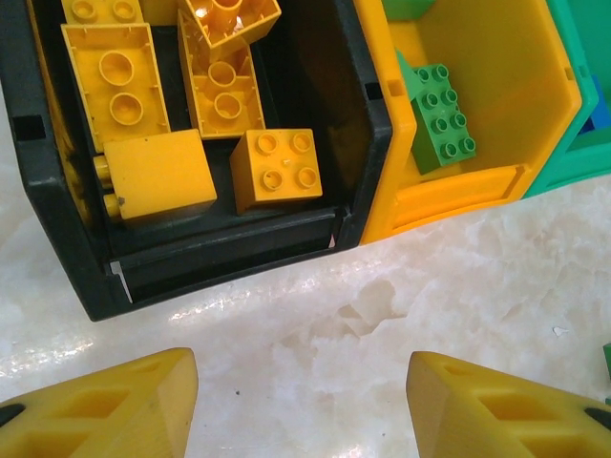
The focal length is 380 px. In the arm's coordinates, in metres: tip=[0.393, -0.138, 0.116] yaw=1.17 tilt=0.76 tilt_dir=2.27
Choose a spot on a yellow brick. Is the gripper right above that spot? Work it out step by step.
Yellow brick: at (158, 174)
Going straight down, the gripper lands at: (220, 340)
Gap right in the image ≈ -0.036 m
Gap up in the image ≈ 0.068 m
Image right, in the arm's axes = (cos(yaw), sin(yaw)) = (cos(1.17), sin(1.17)) = (0.390, 0.921)
Image up, in the arm's axes = (-sin(yaw), cos(yaw)) = (-0.921, 0.390)
Move = gap right * image right + gap up * image up = -0.036 * (0.390, 0.921) + 0.068 * (-0.921, 0.390) = (-0.077, -0.007) m
New position = tip + move = (0.393, -0.138) + (-0.077, -0.007) = (0.316, -0.145) m
Length of the move = sqrt((-0.077)^2 + (-0.007)^2) = 0.077 m
Lined up (within 0.02 m)? 0.077 >= 0.02, so no
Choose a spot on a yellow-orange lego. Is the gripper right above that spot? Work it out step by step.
Yellow-orange lego: at (274, 162)
Going straight down, the gripper lands at: (220, 340)
Gap right in the image ≈ 0.010 m
Gap up in the image ≈ 0.078 m
Image right, in the arm's axes = (cos(yaw), sin(yaw)) = (cos(1.17), sin(1.17)) = (0.390, 0.921)
Image up, in the arm's axes = (-sin(yaw), cos(yaw)) = (-0.921, 0.390)
Move = gap right * image right + gap up * image up = 0.010 * (0.390, 0.921) + 0.078 * (-0.921, 0.390) = (-0.068, 0.040) m
New position = tip + move = (0.393, -0.138) + (-0.068, 0.040) = (0.325, -0.098) m
Length of the move = sqrt((-0.068)^2 + 0.040^2) = 0.079 m
Lined up (within 0.02 m)? 0.079 >= 0.02, so no
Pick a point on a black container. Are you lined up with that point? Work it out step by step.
Black container: at (317, 78)
Going straight down, the gripper lands at: (220, 340)
Gap right in the image ≈ 0.025 m
Gap up in the image ≈ 0.115 m
Image right, in the arm's axes = (cos(yaw), sin(yaw)) = (cos(1.17), sin(1.17)) = (0.390, 0.921)
Image up, in the arm's axes = (-sin(yaw), cos(yaw)) = (-0.921, 0.390)
Move = gap right * image right + gap up * image up = 0.025 * (0.390, 0.921) + 0.115 * (-0.921, 0.390) = (-0.096, 0.068) m
New position = tip + move = (0.393, -0.138) + (-0.096, 0.068) = (0.297, -0.070) m
Length of the move = sqrt((-0.096)^2 + 0.068^2) = 0.118 m
Lined up (within 0.02 m)? 0.118 >= 0.02, so no
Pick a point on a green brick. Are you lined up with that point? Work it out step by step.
Green brick: at (444, 142)
Going straight down, the gripper lands at: (220, 340)
Gap right in the image ≈ 0.124 m
Gap up in the image ≈ 0.115 m
Image right, in the arm's axes = (cos(yaw), sin(yaw)) = (cos(1.17), sin(1.17)) = (0.390, 0.921)
Image up, in the arm's axes = (-sin(yaw), cos(yaw)) = (-0.921, 0.390)
Move = gap right * image right + gap up * image up = 0.124 * (0.390, 0.921) + 0.115 * (-0.921, 0.390) = (-0.058, 0.159) m
New position = tip + move = (0.393, -0.138) + (-0.058, 0.159) = (0.335, 0.021) m
Length of the move = sqrt((-0.058)^2 + 0.159^2) = 0.169 m
Lined up (within 0.02 m)? 0.169 >= 0.02, so no
